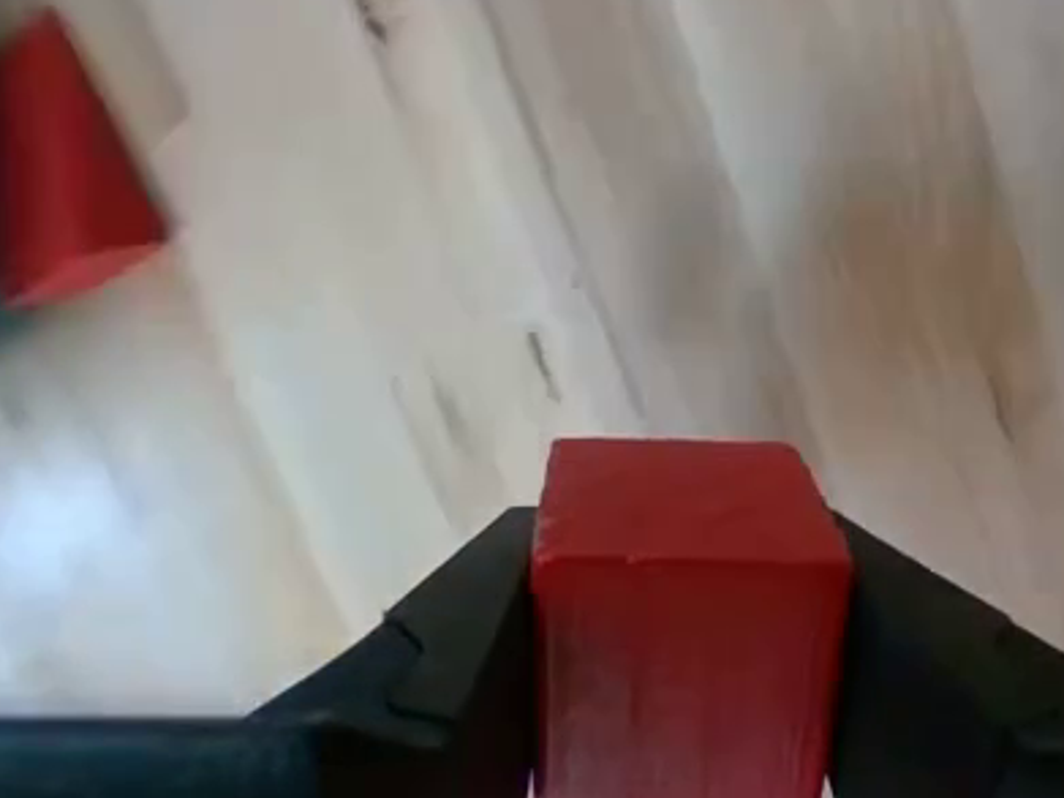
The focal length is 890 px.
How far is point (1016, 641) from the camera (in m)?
0.069
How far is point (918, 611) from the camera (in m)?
0.075
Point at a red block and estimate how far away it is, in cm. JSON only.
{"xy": [695, 633], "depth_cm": 8.0}
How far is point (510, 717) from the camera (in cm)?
7.3
